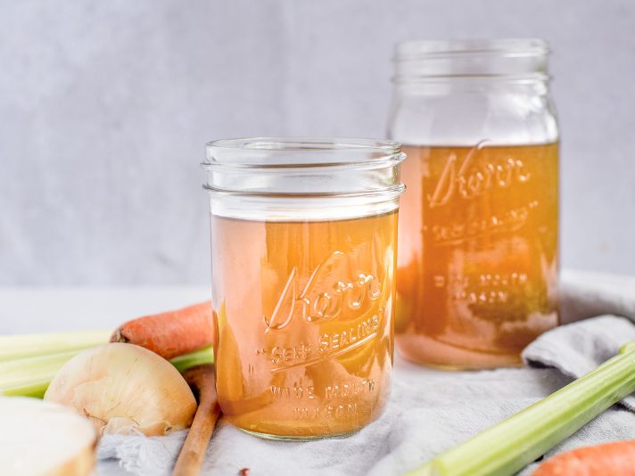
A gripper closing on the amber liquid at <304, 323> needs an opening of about 3.0 in.
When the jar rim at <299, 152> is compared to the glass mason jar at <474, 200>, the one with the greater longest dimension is the glass mason jar.
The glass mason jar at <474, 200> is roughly 3.1 in across.
